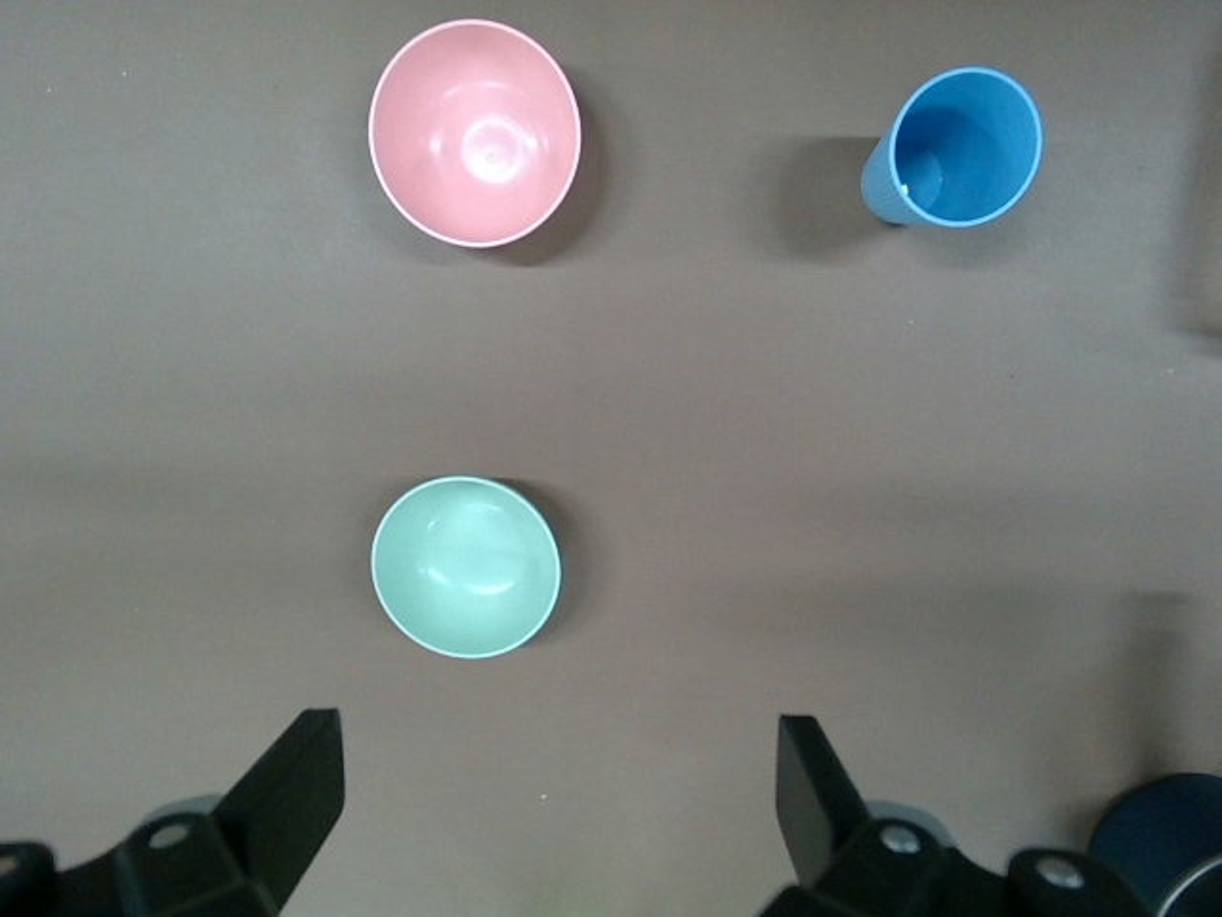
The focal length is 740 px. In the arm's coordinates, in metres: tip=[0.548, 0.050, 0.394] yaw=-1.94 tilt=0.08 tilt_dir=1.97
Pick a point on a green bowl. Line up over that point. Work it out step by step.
Green bowl: pixel (464, 562)
Where the gripper would land: (625, 451)
Error right in the image: about -0.124 m
Error up in the image: about -0.083 m
Image right, in the arm's axes = (cos(yaw), sin(yaw)) = (cos(-1.94), sin(-1.94)) = (-0.361, -0.933)
Image up, in the arm's axes = (-sin(yaw), cos(yaw)) = (0.933, -0.361)
Move = error right * image right + error up * image up = -0.124 * (-0.361, -0.933) + (-0.083) * (0.933, -0.361) = (-0.033, 0.146) m
Goal = tip + move = (0.548, 0.050) + (-0.033, 0.146) = (0.515, 0.196) m
Length of the move = sqrt((-0.033)^2 + 0.146^2) = 0.150 m
Lined up already (within 0.02 m)? 0.150 >= 0.02, so no
